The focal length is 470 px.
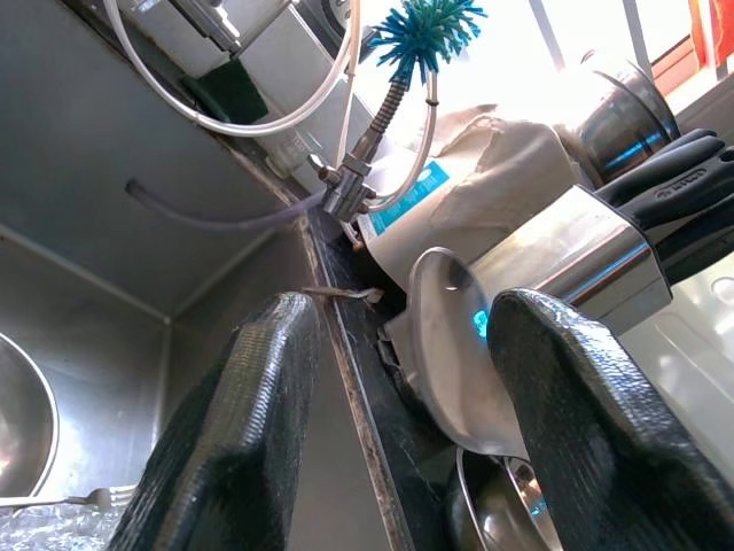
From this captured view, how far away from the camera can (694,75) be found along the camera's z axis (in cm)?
65.2

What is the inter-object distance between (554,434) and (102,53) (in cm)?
46.3

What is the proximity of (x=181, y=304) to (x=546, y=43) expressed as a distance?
0.559 metres

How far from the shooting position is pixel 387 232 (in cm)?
51.6

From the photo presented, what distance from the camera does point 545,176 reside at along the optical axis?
469mm

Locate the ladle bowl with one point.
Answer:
(450, 350)

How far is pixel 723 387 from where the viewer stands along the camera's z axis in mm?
548

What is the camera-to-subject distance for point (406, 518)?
27.4cm

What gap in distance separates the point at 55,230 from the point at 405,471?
420 millimetres

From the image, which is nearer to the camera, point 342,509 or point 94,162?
point 342,509

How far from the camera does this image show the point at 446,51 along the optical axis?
13.42 inches

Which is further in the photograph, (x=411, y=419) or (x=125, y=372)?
(x=125, y=372)

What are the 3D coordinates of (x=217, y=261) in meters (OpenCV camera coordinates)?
(-0.182, -0.015, 0.536)

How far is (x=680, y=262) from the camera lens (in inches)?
15.86

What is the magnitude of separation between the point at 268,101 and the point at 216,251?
0.181 metres

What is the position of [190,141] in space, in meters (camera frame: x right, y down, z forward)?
(-0.179, -0.131, 0.450)

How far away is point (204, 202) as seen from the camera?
0.490m

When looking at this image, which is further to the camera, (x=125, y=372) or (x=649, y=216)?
(x=125, y=372)
